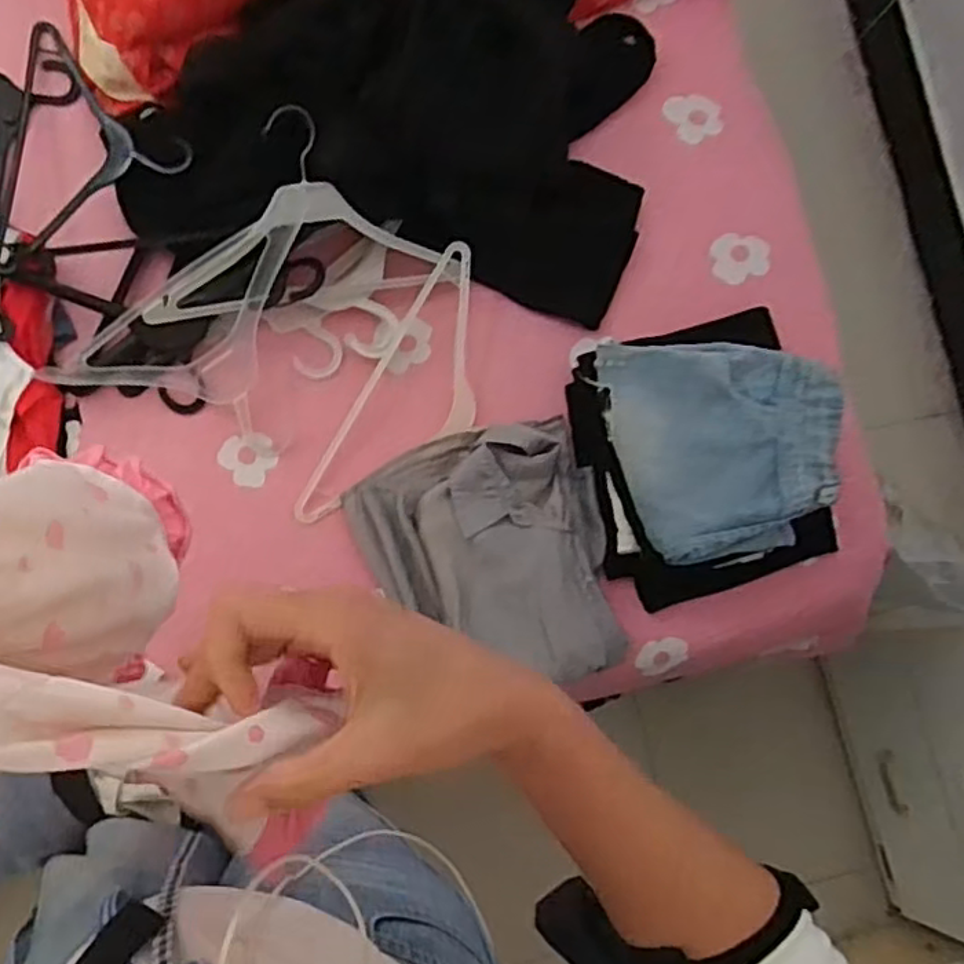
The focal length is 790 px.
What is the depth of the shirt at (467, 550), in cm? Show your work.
Edges: (490, 425), (559, 684)
Physical span ≈ 31.5 cm
Span in the image = √((559 - 490)² + (684 - 425)²) = 268 px
Depth = focal length · physical span / span in the image = 790 · 31.5 / 268 = 92.9 cm
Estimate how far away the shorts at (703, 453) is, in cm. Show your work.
Edges: (602, 413), (844, 413)
Physical span ≈ 26.9 cm
Span in the image = 844 - 602 = 242 px
Depth = focal length · physical span / span in the image = 790 · 26.9 / 242 = 87.8 cm
